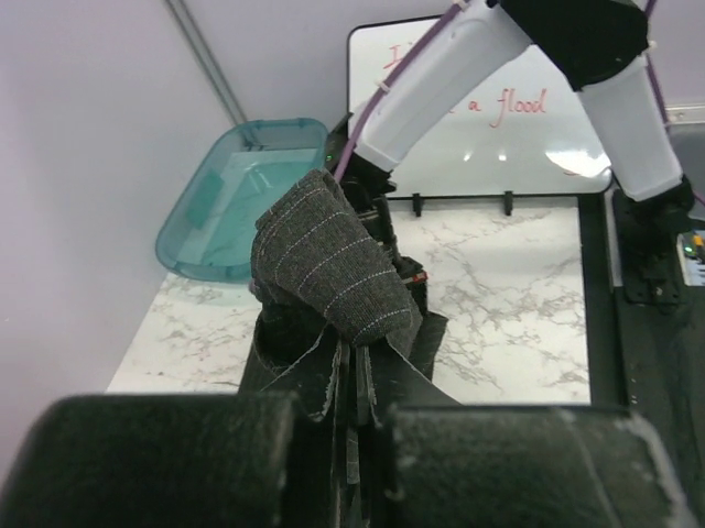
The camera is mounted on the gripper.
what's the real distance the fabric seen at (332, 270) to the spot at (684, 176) 0.523 meters
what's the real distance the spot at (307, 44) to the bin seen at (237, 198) 0.325 meters
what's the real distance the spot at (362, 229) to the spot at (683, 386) 0.549 meters
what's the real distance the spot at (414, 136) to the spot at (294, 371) 0.365 meters
